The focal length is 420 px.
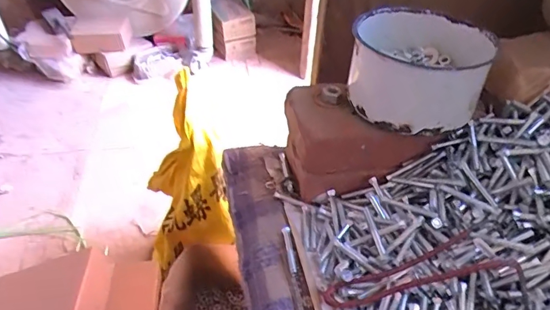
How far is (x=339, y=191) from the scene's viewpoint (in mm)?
478

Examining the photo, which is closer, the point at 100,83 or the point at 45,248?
the point at 45,248

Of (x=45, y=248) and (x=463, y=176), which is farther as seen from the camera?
(x=45, y=248)

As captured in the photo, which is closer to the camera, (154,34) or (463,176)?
(463,176)

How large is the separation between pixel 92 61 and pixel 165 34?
0.287 metres

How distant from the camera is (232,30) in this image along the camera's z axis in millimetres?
1551

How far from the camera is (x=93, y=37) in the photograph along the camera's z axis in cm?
152.7

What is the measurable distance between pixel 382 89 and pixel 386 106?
0.018 metres

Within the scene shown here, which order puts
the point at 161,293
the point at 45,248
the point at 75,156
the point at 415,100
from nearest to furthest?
the point at 415,100
the point at 161,293
the point at 45,248
the point at 75,156

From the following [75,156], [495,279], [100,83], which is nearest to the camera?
[495,279]

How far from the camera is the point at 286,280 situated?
40.2 centimetres

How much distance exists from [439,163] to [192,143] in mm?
392

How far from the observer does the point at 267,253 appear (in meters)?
0.438

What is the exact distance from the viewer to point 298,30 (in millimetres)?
1793

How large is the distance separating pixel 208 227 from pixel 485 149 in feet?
1.657

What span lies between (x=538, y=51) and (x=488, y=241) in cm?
25.7

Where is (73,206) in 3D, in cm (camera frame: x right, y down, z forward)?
(-52.9, 13.6, 111.6)

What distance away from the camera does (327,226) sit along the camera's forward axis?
45.5 centimetres

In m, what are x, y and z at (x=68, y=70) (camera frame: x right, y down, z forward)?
(-0.746, -0.306, 1.530)

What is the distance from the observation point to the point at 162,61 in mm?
1545

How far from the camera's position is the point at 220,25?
1.508 meters

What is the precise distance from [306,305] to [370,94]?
0.706 feet

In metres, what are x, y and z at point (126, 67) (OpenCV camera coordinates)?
(-0.538, -0.315, 1.534)
